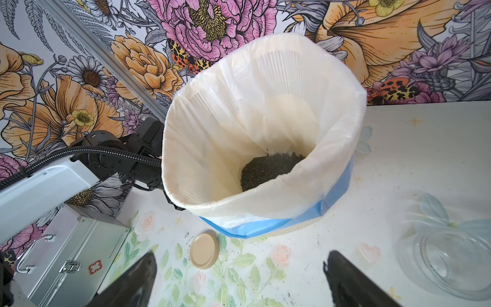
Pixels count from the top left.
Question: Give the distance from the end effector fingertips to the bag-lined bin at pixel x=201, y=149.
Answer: roughly 264 mm

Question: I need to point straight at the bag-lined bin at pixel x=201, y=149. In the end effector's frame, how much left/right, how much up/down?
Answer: left: 79 mm; down: 44 mm

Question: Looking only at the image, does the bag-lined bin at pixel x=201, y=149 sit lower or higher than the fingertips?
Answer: higher

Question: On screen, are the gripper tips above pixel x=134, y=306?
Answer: yes

